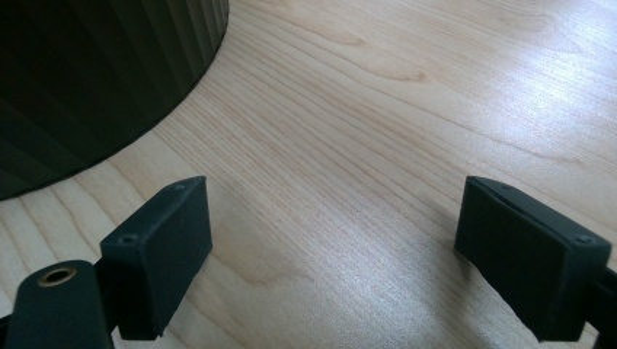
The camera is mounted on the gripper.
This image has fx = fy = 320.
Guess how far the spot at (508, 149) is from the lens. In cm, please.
11.8

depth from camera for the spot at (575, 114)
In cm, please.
12.5

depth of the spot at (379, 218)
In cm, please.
10.5

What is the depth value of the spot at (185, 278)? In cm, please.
7.5

